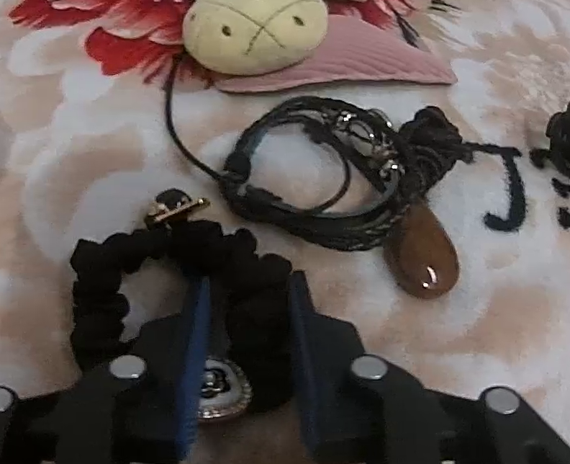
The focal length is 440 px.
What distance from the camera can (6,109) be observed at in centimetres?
16.1

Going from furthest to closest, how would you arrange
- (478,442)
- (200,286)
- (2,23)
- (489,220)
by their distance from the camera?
(2,23) > (489,220) > (200,286) > (478,442)

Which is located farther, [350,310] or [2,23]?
[2,23]

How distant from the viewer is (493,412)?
0.070 meters

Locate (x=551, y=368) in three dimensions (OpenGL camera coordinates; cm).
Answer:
(8.7, -4.7, -12.2)

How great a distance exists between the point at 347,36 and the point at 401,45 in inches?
1.22

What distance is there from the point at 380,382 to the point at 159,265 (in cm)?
7.9

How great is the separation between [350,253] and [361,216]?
13 mm

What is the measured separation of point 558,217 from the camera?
0.162 m

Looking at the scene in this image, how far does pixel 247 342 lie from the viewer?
10.5cm

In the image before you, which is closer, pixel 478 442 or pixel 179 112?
pixel 478 442

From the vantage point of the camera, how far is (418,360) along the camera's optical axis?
0.122 meters

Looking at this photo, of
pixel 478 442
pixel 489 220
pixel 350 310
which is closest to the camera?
pixel 478 442

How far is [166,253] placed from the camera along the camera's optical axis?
130 mm

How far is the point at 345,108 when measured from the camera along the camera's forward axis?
0.539 ft

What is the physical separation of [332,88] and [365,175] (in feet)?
0.166

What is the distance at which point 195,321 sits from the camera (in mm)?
95

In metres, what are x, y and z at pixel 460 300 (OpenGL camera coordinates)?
(0.057, -0.024, -0.137)

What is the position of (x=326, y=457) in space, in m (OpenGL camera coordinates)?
(0.008, -0.039, -0.070)

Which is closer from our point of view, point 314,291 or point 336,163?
point 314,291

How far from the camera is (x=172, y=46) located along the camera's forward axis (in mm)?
192
